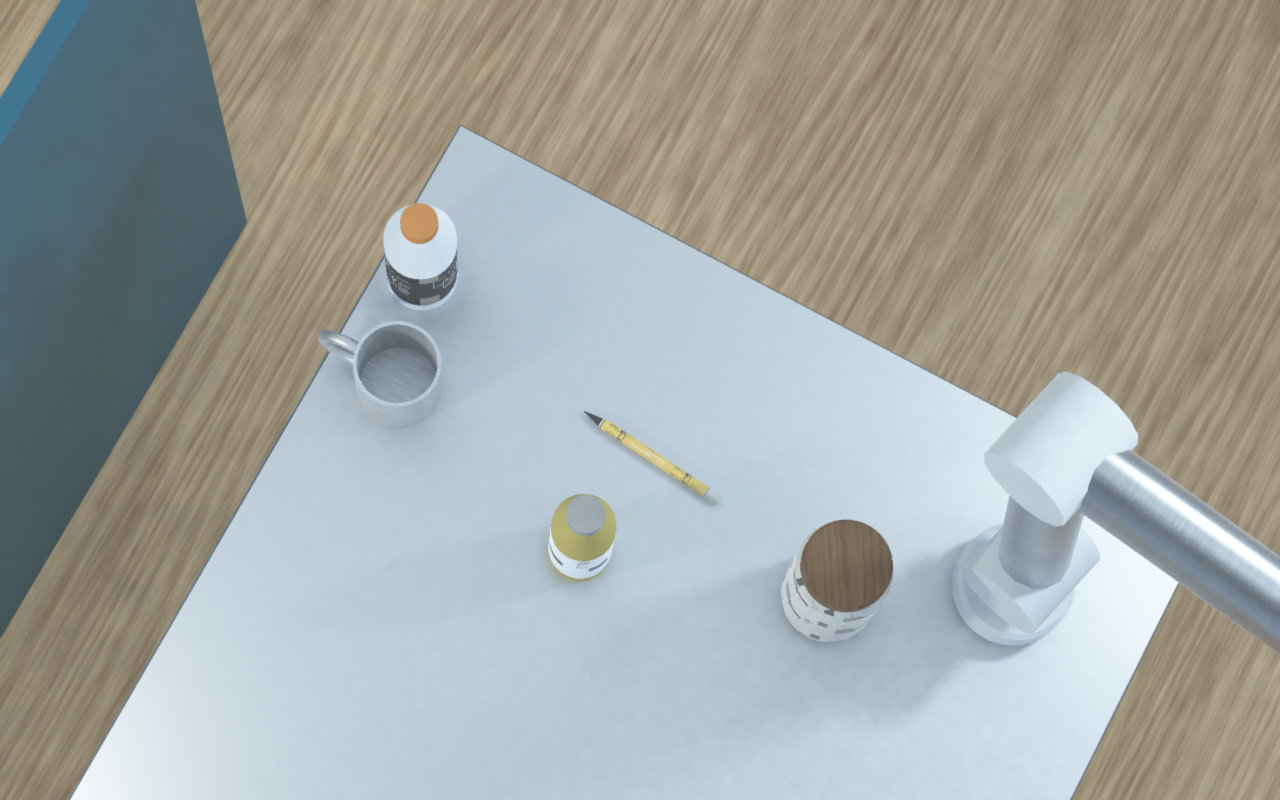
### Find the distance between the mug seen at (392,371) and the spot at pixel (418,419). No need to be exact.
5cm

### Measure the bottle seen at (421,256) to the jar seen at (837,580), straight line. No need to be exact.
42cm

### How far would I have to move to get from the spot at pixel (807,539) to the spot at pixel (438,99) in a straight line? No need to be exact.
114cm

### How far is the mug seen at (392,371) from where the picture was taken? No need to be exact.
263cm

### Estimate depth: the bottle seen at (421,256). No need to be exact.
253cm

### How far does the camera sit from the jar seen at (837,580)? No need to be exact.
247cm

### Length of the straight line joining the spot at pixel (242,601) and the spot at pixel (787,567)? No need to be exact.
45cm

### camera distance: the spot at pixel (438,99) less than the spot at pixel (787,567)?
No

